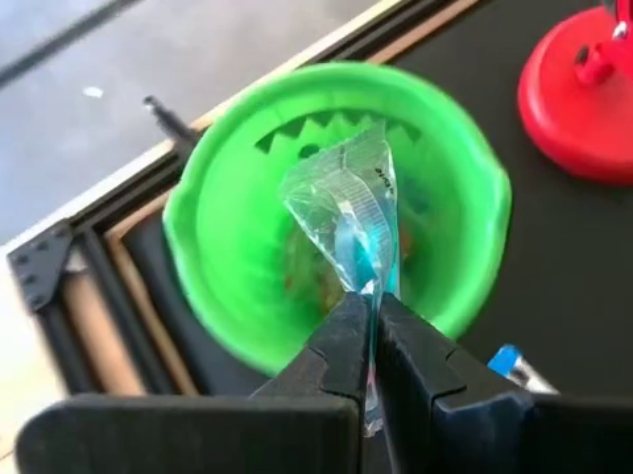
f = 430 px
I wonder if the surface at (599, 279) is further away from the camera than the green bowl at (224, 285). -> Yes
